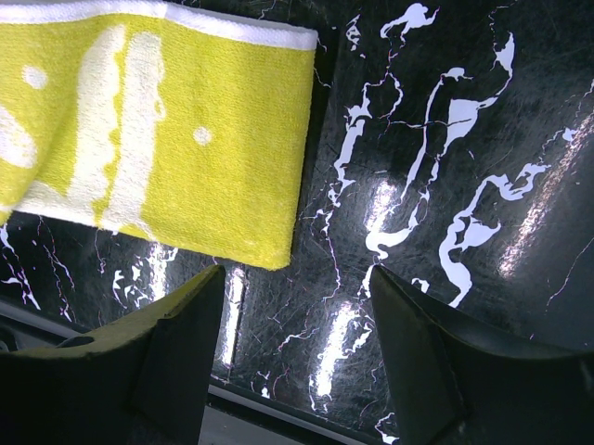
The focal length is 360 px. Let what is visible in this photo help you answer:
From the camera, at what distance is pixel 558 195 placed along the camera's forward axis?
0.170 metres

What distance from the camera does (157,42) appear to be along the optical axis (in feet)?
0.538

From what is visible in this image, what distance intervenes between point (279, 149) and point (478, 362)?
0.136 meters

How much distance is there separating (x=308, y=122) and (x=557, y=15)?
11.0cm

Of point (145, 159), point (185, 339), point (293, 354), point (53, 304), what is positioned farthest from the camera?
point (53, 304)

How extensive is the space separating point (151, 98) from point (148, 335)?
0.138m

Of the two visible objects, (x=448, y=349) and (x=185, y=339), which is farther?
(x=185, y=339)

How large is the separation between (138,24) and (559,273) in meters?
0.240

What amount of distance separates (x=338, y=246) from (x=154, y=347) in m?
0.148

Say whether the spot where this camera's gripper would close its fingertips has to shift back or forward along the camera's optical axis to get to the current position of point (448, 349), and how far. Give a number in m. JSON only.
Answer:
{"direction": "back", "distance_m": 0.077}

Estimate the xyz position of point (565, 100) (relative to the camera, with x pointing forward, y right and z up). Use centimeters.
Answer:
(15.2, 11.2, 5.3)

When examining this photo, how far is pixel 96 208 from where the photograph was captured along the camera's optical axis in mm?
215

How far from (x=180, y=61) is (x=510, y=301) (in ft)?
0.699

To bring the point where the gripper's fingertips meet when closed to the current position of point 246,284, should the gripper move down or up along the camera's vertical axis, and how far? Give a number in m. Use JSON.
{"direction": "down", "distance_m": 0.020}

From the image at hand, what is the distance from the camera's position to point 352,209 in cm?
20.2

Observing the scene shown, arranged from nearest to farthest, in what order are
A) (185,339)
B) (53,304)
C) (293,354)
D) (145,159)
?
(185,339) → (145,159) → (293,354) → (53,304)

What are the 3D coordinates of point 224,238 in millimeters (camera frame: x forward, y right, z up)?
(210, -44, -7)

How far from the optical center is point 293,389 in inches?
11.45

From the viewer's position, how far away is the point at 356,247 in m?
0.213

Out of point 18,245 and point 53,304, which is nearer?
point 18,245

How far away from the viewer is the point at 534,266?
19.0 cm

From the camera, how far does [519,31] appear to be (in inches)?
5.73

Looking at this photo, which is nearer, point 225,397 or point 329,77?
point 329,77

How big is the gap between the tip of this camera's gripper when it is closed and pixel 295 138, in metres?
0.066

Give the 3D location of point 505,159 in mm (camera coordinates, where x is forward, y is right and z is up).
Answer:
(169, 96, 31)

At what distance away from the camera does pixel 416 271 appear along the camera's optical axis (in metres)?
0.210

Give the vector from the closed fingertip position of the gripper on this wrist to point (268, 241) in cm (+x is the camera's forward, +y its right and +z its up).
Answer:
(5.6, -1.6, 1.1)
